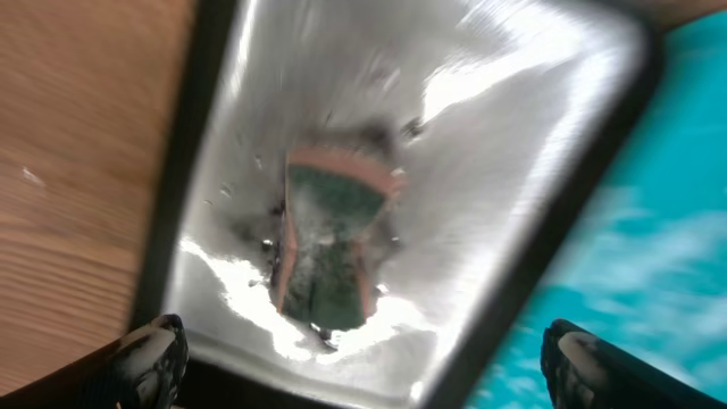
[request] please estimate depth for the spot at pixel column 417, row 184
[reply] 194 millimetres
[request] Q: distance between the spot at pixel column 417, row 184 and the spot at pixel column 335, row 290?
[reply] 69 millimetres
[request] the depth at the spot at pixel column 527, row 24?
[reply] 164 millimetres
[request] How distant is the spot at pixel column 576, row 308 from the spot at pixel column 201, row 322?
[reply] 228 millimetres
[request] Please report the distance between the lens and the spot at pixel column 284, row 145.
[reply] 190 millimetres
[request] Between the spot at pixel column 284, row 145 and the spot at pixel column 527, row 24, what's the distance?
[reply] 127 millimetres
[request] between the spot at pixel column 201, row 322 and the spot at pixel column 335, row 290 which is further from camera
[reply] the spot at pixel column 201, row 322
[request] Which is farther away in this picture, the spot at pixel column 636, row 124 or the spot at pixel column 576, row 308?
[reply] the spot at pixel column 576, row 308
